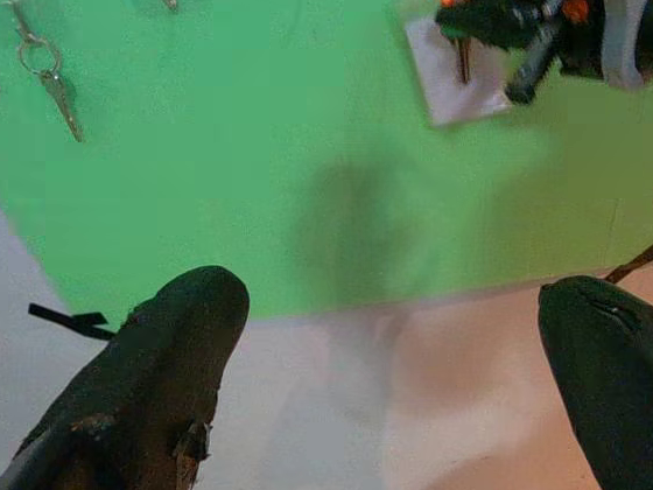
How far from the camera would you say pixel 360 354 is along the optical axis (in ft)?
1.64

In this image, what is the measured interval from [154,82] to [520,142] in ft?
0.89

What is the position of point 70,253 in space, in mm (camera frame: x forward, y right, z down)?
(406, -215, 8)

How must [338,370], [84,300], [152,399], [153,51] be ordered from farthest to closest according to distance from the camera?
[338,370], [84,300], [153,51], [152,399]

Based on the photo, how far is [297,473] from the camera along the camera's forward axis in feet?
2.10

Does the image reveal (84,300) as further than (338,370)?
No

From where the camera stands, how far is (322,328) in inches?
18.65

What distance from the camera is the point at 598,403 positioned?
0.07 metres

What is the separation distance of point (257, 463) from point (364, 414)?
0.17 metres

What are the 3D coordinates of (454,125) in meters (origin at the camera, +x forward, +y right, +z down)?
(0.352, 0.096, -0.089)

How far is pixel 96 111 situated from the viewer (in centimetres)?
33.5

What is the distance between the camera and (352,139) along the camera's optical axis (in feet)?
1.17

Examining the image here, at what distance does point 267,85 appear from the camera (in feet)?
1.09

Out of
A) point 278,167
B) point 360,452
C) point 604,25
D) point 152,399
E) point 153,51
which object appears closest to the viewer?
point 152,399

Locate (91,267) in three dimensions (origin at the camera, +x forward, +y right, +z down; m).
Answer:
(0.417, -0.203, 0.020)

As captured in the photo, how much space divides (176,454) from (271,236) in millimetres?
340

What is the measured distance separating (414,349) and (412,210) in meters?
0.17

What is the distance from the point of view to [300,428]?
0.58 metres

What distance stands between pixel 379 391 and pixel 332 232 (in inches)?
9.02

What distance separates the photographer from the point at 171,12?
301mm

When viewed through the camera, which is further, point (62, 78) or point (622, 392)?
point (62, 78)

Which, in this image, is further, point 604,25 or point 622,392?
point 604,25

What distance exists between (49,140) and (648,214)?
48.9cm
